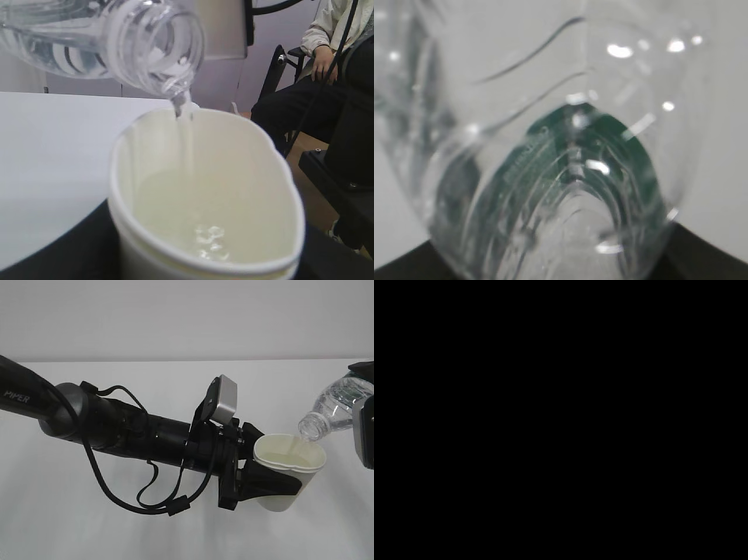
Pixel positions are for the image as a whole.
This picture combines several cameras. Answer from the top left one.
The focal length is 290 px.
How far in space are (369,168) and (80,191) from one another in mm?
326

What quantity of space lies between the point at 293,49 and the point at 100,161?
124.4 centimetres

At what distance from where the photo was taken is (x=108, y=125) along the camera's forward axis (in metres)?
0.430

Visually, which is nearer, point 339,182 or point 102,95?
point 339,182

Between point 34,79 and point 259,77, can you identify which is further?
point 259,77

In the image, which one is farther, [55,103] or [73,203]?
[55,103]

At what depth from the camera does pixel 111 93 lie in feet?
5.184

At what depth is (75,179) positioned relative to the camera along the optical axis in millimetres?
320

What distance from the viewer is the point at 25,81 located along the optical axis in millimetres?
1179

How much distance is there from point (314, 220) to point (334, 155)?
113.2 centimetres

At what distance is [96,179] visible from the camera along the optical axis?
324 mm

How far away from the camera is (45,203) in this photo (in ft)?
0.939

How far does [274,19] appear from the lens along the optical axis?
1685 mm

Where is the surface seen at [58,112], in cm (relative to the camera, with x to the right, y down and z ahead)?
(-19.7, -2.8, 44.5)

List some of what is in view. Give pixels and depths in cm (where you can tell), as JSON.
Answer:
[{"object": "seated person", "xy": [318, 64], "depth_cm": 117.4}, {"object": "paper cup", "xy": [204, 199]}, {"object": "thin stream", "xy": [184, 116]}]

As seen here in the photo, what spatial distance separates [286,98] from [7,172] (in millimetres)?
943

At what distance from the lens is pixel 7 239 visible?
0.807ft

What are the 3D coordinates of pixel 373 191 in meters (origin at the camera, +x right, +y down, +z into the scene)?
(0.222, 0.072, 0.345)
